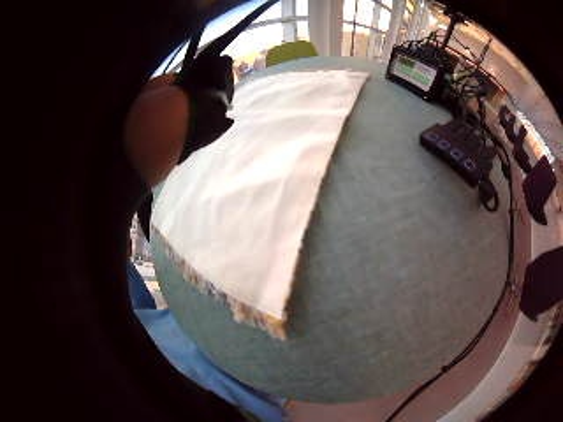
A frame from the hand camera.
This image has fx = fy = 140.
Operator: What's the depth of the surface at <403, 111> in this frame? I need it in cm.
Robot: 17.8
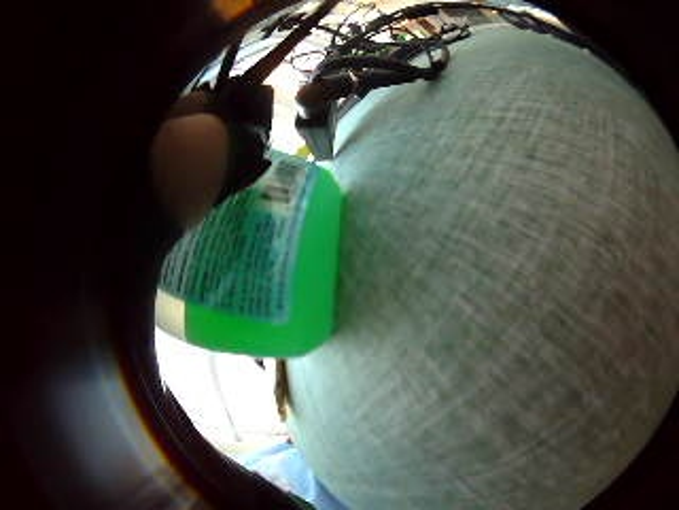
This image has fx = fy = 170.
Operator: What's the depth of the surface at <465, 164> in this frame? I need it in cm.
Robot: 4.3
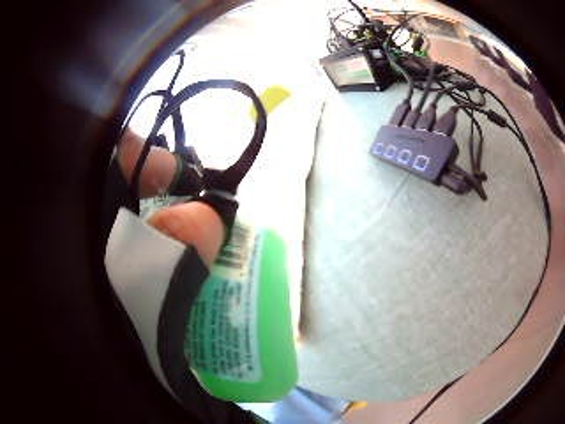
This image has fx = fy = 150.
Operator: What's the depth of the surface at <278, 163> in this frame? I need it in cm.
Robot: 27.5
